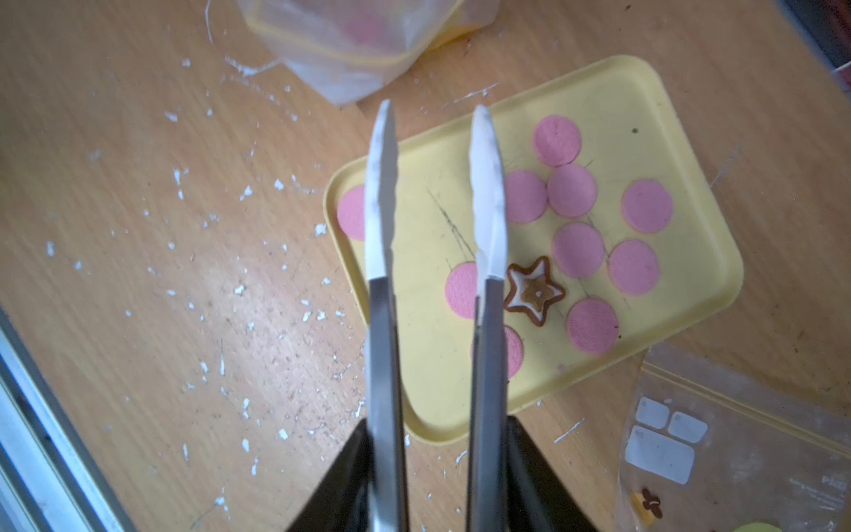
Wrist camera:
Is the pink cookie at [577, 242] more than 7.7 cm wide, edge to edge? No
